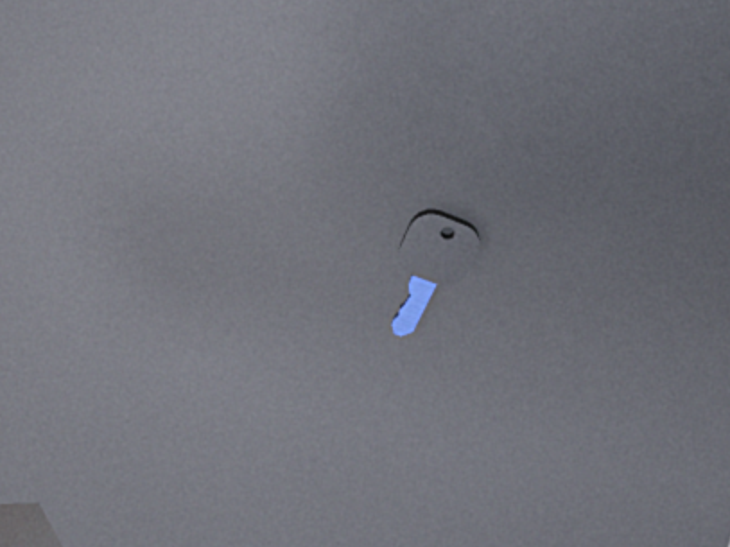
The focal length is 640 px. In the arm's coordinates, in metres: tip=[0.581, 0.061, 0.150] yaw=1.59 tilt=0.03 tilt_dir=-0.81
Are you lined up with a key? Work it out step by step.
Key: pixel (433, 260)
Spot straight below the gripper: (422, 243)
Offset right in the image ≈ 0.003 m
Offset up in the image ≈ -0.006 m
Image right, in the arm's axes = (cos(yaw), sin(yaw)) = (cos(1.59), sin(1.59)) = (-0.019, 1.000)
Image up, in the arm's axes = (-sin(yaw), cos(yaw)) = (-1.000, -0.019)
Move = offset right × image right + offset up × image up = 0.003 × (-0.019, 1.000) + (-0.006) × (-1.000, -0.019) = (0.006, 0.003) m
Target = tip + move = (0.581, 0.061) + (0.006, 0.003) = (0.587, 0.064) m
Distance to move = √(0.006² + 0.003²) = 0.007 m
Lined up (within 0.02 m)? 0.007 < 0.02, so yes
